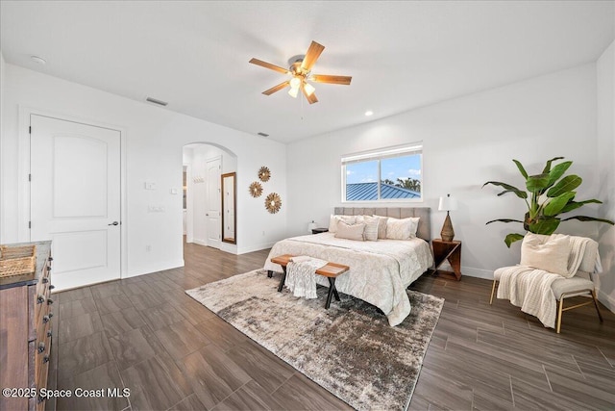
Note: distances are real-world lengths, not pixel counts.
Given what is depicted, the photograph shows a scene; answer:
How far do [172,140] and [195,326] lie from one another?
3.50 metres

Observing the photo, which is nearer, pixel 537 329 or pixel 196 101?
pixel 537 329

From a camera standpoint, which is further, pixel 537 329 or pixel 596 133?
pixel 596 133

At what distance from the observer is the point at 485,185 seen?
3.55 m

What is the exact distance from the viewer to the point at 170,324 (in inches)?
91.2

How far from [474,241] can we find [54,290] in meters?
6.33

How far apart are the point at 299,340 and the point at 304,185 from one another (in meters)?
4.45

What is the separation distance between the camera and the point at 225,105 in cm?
401

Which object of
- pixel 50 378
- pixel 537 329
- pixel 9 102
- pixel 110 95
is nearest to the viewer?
pixel 50 378

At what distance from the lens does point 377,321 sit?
2.38 metres

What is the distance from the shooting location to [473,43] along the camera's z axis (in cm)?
247

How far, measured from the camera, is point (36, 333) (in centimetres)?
115

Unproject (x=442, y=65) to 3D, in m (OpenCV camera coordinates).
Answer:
(1.72, -1.78, 2.88)

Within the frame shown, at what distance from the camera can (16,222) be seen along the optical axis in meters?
2.89

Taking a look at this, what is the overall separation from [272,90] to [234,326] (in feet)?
9.06

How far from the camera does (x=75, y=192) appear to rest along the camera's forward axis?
330 cm

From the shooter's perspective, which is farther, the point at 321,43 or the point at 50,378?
the point at 321,43

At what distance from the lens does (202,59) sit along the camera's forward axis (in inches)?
107

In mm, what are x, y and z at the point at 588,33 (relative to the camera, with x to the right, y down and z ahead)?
(2951, -1806, 2371)

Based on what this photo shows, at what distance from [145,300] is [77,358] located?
106cm

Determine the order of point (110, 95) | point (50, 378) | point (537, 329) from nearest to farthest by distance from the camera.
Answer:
point (50, 378) < point (537, 329) < point (110, 95)

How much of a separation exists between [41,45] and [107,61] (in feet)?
1.80

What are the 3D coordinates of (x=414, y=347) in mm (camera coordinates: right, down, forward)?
(913, 1212, 1925)
